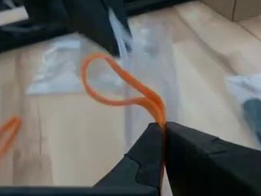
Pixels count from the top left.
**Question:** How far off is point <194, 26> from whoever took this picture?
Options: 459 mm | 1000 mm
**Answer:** 459 mm

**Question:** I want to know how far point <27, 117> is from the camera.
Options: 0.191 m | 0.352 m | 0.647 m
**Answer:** 0.352 m

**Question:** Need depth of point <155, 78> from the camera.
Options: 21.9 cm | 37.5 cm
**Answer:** 37.5 cm

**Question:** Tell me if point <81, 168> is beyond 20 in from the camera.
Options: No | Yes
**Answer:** No

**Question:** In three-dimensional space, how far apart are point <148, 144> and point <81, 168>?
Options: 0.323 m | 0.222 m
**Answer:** 0.222 m

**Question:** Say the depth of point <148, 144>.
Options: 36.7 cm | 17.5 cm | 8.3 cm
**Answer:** 8.3 cm

